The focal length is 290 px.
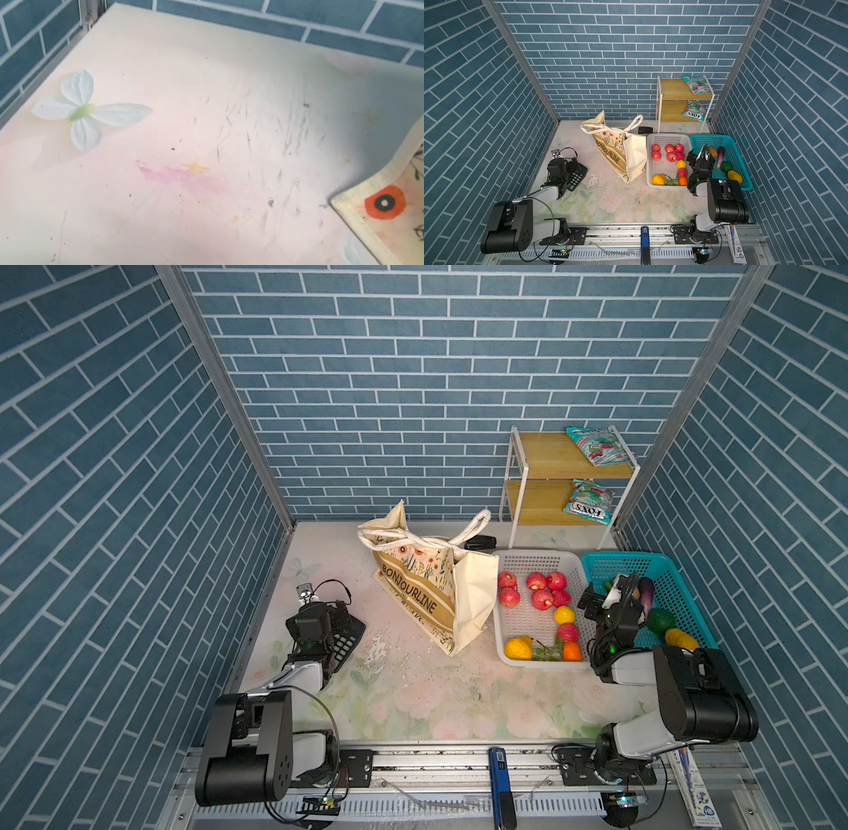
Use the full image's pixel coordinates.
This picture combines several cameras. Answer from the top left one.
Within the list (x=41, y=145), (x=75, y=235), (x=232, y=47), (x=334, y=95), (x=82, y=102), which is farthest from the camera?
(x=232, y=47)

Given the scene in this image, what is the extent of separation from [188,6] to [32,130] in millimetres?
286

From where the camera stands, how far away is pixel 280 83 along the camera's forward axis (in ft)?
1.248

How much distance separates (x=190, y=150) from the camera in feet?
0.905

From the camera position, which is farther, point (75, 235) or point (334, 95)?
point (334, 95)

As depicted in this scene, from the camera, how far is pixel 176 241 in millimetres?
207

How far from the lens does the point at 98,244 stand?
0.619 ft

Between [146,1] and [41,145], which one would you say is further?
[146,1]

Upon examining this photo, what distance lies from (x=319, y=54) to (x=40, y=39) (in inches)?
14.48

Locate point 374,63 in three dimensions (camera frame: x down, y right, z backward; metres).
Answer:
(-0.074, 0.190, -0.452)

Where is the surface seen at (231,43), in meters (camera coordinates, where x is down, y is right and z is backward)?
(-0.106, 0.019, -0.429)

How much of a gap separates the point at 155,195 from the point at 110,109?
10.9 centimetres

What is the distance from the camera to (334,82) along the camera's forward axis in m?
0.403

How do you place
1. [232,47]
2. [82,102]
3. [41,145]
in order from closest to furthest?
1. [41,145]
2. [82,102]
3. [232,47]

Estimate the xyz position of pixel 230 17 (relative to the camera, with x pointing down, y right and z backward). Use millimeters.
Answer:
(-145, 17, -455)

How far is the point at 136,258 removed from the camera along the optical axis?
19.0cm

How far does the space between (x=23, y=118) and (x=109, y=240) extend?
15.4 centimetres

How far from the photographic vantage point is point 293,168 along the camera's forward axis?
0.287 metres

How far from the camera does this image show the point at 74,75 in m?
0.317

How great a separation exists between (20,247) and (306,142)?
0.879 feet

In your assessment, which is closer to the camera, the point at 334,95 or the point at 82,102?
the point at 82,102

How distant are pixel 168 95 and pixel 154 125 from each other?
0.163 feet

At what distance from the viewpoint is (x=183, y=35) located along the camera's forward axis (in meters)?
0.421
